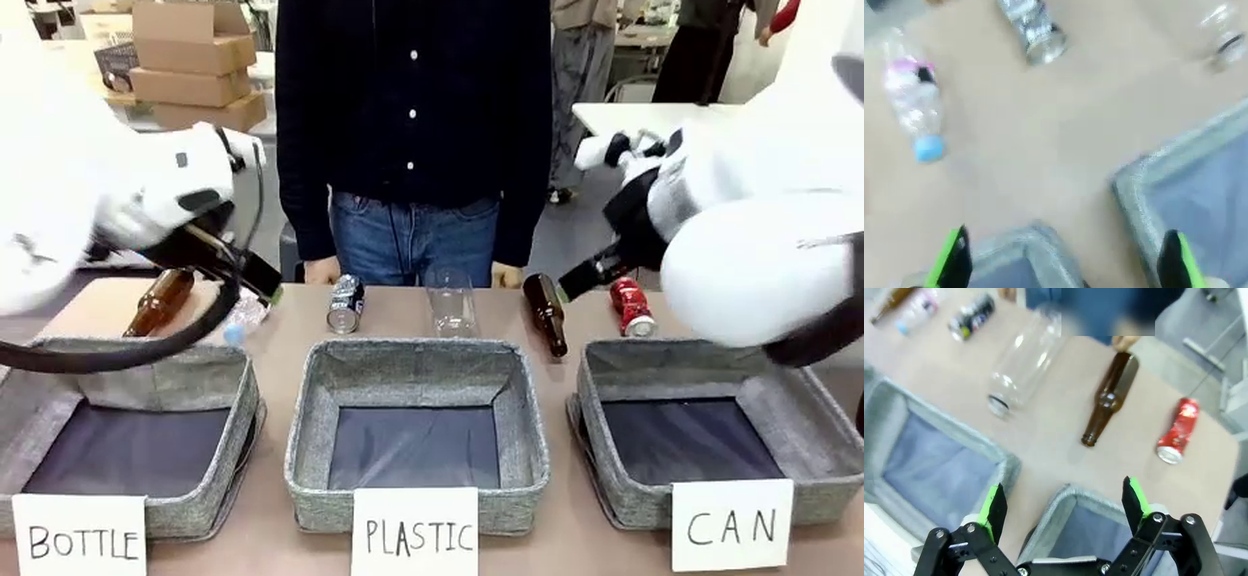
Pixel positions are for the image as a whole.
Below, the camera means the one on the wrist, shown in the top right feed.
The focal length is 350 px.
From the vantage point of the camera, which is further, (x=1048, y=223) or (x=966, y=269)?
(x=1048, y=223)

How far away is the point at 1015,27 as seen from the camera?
422 millimetres

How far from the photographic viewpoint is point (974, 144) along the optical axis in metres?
0.376

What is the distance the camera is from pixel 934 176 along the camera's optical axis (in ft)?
1.188

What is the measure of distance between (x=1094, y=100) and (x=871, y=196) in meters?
0.278

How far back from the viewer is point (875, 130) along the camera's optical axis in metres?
0.368

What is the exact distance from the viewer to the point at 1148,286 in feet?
1.099

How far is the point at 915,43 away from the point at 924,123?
0.113m

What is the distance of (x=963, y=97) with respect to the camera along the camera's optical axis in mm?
390

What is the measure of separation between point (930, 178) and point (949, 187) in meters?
0.023

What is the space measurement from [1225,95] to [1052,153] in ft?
0.733

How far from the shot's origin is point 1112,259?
34.2 cm

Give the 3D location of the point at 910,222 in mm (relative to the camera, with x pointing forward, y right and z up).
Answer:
(344, -155, -83)

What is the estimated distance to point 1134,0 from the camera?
0.442 m

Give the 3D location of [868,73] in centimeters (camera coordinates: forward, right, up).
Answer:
(38.6, -23.2, 9.0)

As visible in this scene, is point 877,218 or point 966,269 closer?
point 966,269
